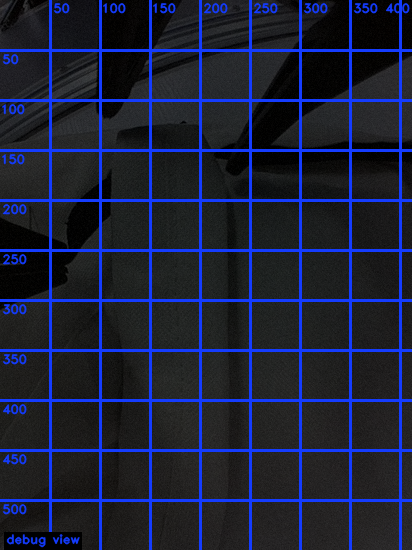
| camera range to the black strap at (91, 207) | 4 in. |
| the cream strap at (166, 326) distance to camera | 4 in. |
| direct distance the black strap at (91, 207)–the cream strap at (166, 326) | 2 in. |
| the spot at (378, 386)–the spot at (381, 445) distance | 1 in. |
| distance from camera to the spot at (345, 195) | 5 in. |
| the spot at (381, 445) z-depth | 3 in. |
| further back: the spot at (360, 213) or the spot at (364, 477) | The spot at (360, 213). |
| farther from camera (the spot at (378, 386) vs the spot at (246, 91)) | The spot at (246, 91). |
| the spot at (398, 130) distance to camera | 9 in. |
